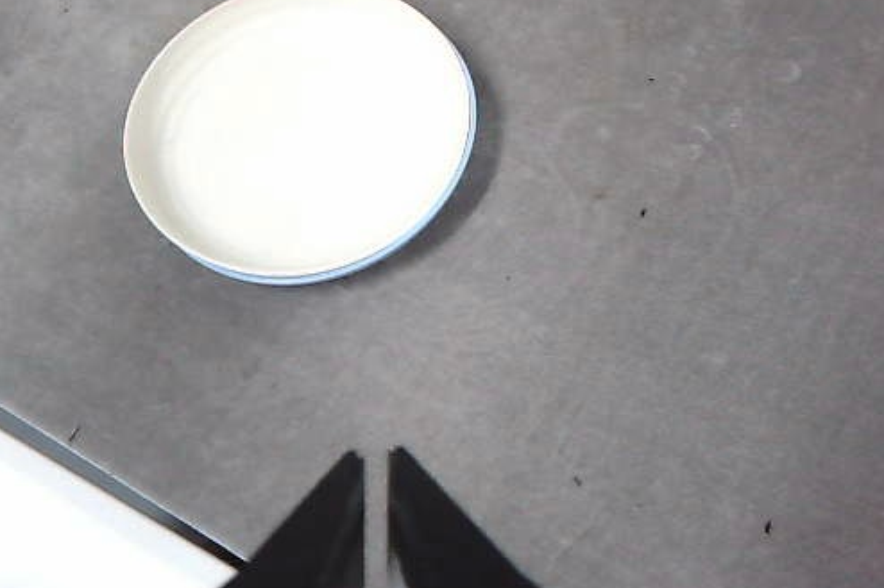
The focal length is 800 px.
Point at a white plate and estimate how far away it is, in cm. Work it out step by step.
Location: (299, 126)
Opposite edges: (183, 247), (418, 12)
Size in the image = sqrt((418 - 183)^2 + (247 - 12)^2) = 332 px
Real size ≈ 19.6 cm
Depth = focal length * real size / size in the image = 800 * 19.6 / 332 = 47.2 cm
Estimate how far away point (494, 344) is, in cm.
41.5
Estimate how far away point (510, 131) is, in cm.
46.8
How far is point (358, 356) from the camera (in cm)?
42.9
